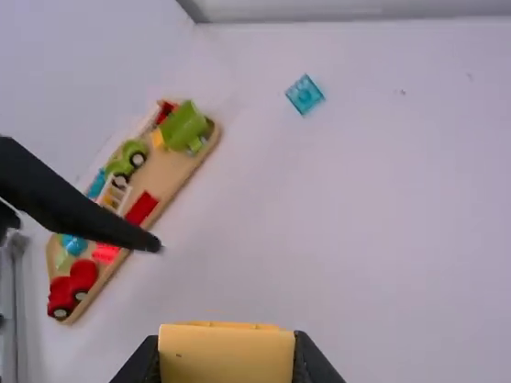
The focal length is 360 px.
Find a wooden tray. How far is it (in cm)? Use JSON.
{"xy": [166, 172], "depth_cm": 55.7}
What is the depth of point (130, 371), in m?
0.072
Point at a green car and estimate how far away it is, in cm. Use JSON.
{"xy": [131, 157], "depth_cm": 62.3}
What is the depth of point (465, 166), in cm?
26.8
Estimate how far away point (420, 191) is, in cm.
28.2
